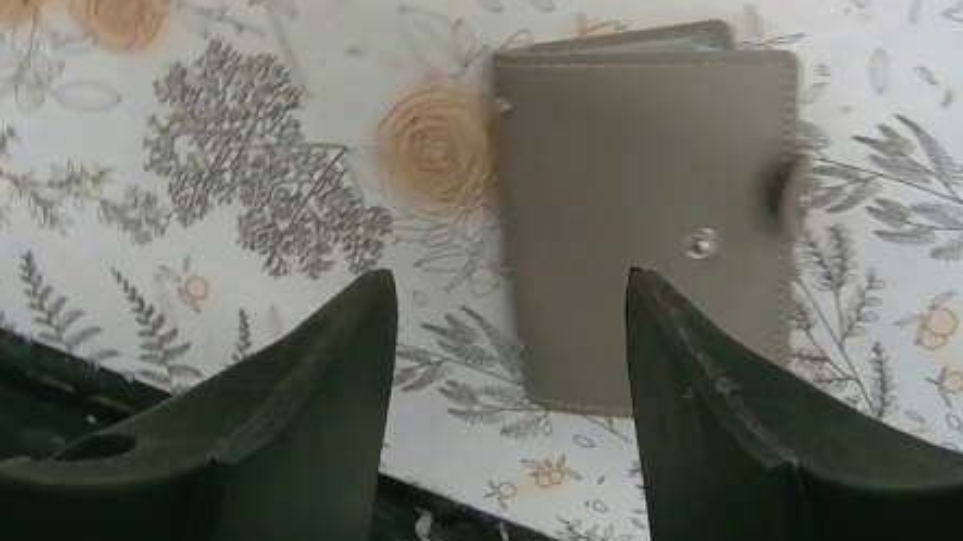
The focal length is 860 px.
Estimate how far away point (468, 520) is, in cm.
28.4
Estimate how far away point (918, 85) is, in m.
0.25
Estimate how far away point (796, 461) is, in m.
0.07
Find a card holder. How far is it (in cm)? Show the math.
Position in the image: (646, 214)
Opposite edges: (503, 235), (797, 205)
Size in the image = sqrt((797 - 503)^2 + (235 - 205)^2) = 296 px
Real size ≈ 8.5 cm
Distance from the camera = focal length * real size / size in the image = 860 * 8.5 / 296 = 24.7 cm
